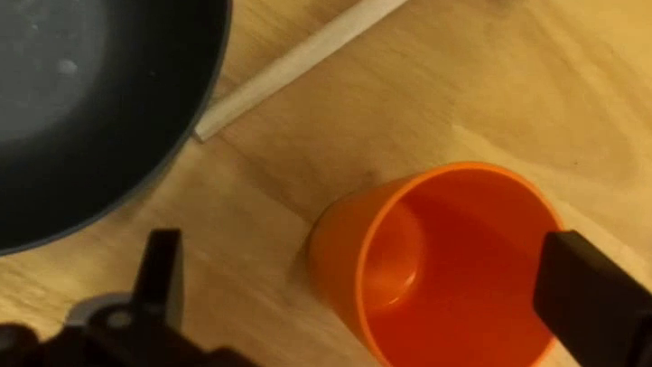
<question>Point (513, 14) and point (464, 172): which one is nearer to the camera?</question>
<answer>Point (464, 172)</answer>
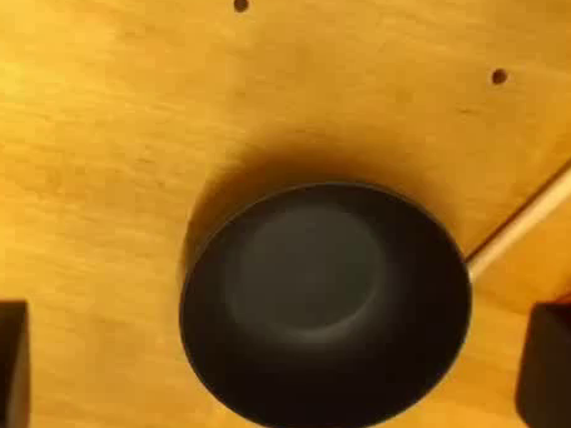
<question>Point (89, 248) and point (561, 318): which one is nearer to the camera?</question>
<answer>Point (561, 318)</answer>
